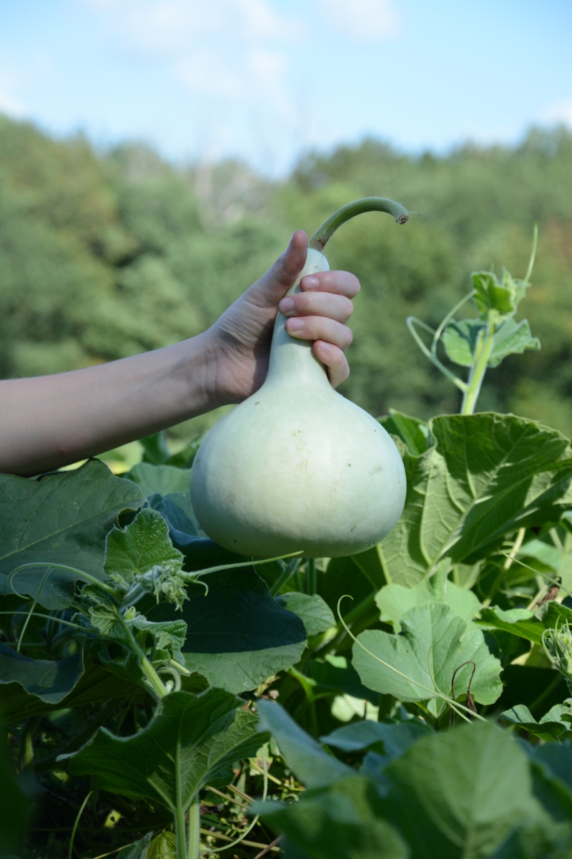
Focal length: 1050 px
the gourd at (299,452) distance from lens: 30 inches
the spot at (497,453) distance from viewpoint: 38 inches
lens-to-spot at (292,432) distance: 30 inches
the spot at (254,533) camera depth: 30 inches
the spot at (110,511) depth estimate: 33 inches
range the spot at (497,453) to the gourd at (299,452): 11 inches
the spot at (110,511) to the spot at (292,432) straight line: 7 inches
